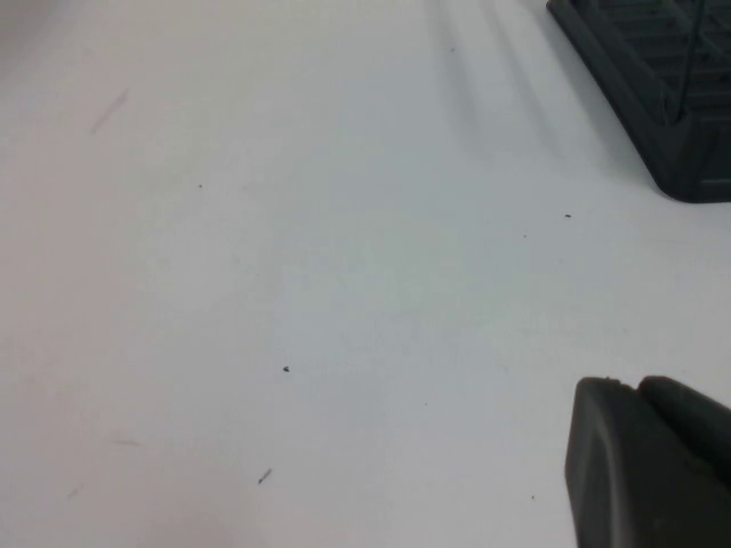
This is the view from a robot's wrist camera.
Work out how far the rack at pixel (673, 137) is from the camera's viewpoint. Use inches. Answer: 11.7 in.
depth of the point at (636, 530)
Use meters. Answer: 0.067 m.
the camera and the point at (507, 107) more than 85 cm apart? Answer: No.
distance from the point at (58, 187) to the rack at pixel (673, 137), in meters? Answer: 0.303 m.
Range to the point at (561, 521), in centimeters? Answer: 19.6 cm.
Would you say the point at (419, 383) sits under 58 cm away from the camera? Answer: Yes.
